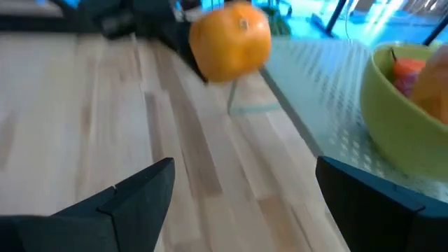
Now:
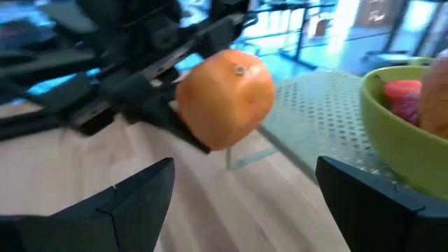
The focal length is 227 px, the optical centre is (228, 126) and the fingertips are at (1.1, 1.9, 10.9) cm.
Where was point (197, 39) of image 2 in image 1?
out of view
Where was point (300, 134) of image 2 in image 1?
[303, 95]
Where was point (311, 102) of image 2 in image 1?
[322, 67]
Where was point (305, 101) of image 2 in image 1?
[316, 65]
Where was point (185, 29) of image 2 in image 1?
out of view
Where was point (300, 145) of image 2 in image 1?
[300, 105]
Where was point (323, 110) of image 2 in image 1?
[330, 77]
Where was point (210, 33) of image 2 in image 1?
out of view
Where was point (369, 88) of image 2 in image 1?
[379, 59]
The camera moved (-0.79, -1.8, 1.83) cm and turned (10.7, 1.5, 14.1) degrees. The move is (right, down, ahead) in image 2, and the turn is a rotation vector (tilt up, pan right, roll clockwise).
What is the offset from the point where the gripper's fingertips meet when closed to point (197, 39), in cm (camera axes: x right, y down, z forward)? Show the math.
In image 1: out of view, so can't triangulate
Depth ≈ 19.4 cm
Right of the camera = (x - centre x) · depth / focal length = (197 - 228) · 19.4 / 227 = -2.6 cm
Down from the camera = (y - centre y) · depth / focal length = (39 - 126) · 19.4 / 227 = -7.4 cm
From the fingertips = (right, down, depth) - fingertips = (-2.6, -7.4, 19.4) - (1.1, 1.9, 10.9) = (-3.7, -9.3, 8.5) cm
If I closed now, would that point be between the fingertips? no
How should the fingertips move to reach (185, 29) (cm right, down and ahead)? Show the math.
In image 1: out of view, so can't triangulate
Depth ≈ 18.6 cm
Right of the camera = (x - centre x) · depth / focal length = (185 - 228) · 18.6 / 227 = -3.5 cm
Down from the camera = (y - centre y) · depth / focal length = (29 - 126) · 18.6 / 227 = -7.9 cm
From the fingertips = (right, down, depth) - fingertips = (-3.5, -7.9, 18.6) - (1.1, 1.9, 10.9) = (-4.6, -9.8, 7.7) cm
If I closed now, would that point be between the fingertips? no
